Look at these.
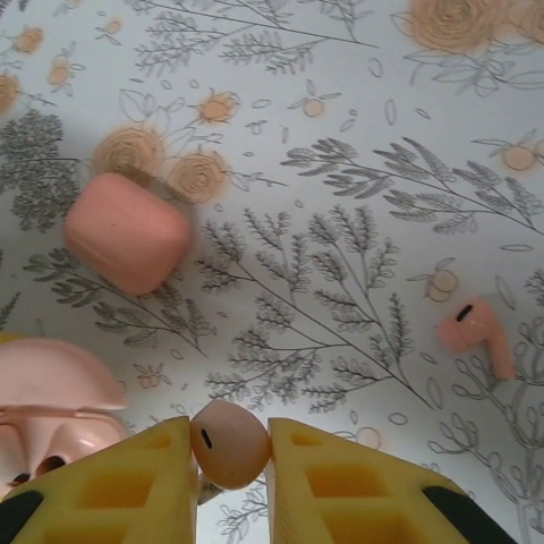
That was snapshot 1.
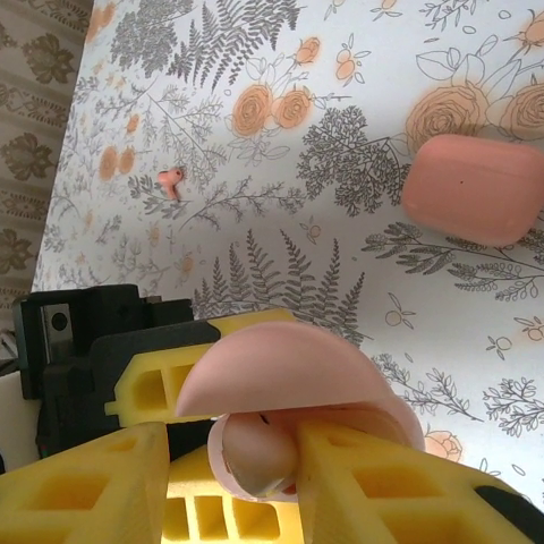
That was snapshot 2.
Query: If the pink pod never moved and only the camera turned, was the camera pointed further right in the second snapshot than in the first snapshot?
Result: no
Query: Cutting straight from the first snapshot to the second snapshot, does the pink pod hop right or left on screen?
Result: right
